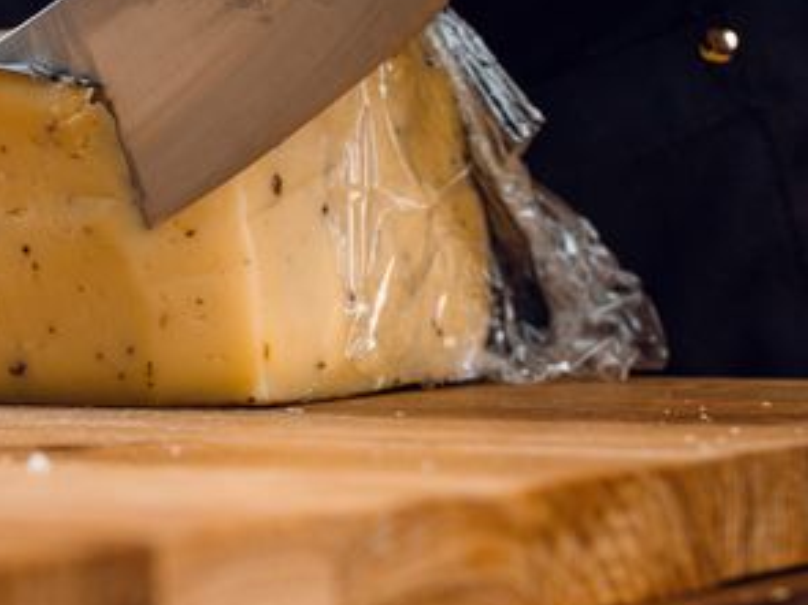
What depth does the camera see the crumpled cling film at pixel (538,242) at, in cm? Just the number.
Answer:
61.7
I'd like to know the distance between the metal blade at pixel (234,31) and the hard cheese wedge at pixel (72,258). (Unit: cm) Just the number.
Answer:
4.9
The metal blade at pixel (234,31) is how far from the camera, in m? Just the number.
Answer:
0.556
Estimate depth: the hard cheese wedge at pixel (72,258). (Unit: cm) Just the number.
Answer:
57.4
